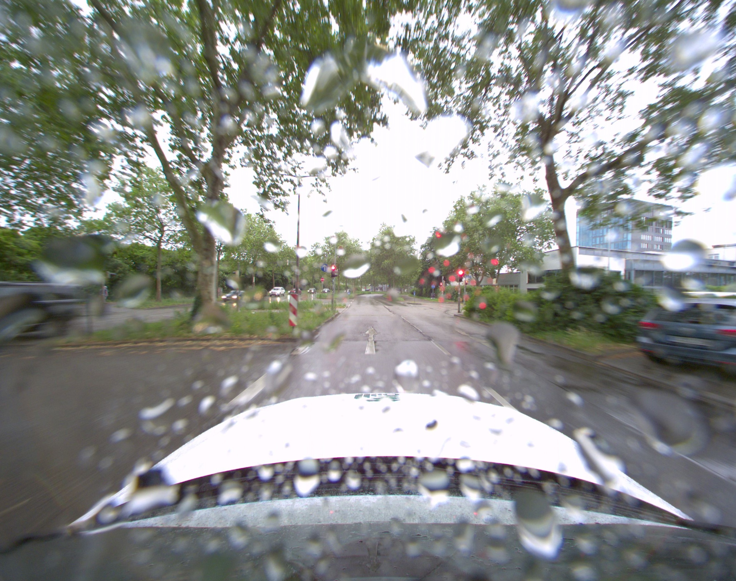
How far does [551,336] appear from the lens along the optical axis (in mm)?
8568

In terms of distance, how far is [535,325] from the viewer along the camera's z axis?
31.0ft

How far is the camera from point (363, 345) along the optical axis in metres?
7.37

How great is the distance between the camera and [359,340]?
8.21 meters

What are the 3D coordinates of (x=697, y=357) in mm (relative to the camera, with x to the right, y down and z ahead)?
(5943, 1236, 5044)

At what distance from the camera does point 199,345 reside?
7.88m

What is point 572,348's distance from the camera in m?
7.23

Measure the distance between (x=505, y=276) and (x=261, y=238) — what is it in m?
49.7

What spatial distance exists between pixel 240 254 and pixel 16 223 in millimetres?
25779

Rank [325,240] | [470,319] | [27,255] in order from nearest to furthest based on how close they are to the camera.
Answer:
[470,319], [27,255], [325,240]

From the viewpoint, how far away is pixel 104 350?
7326mm

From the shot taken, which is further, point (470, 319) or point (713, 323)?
point (470, 319)

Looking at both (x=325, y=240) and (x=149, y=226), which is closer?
(x=149, y=226)

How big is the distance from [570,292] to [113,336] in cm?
1449

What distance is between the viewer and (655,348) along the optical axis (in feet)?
18.4

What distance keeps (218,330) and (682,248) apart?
10690 cm

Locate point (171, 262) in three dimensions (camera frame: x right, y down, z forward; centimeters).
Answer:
(-2419, -308, 3302)

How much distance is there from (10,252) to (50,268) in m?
6.19

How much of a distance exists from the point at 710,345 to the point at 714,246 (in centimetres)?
9684

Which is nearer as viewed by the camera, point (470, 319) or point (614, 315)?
point (614, 315)

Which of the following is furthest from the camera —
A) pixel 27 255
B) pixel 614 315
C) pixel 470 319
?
pixel 27 255

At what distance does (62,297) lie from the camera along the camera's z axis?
8.12 meters

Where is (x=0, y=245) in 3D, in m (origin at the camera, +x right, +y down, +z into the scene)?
(-24.74, -2.82, 18.28)
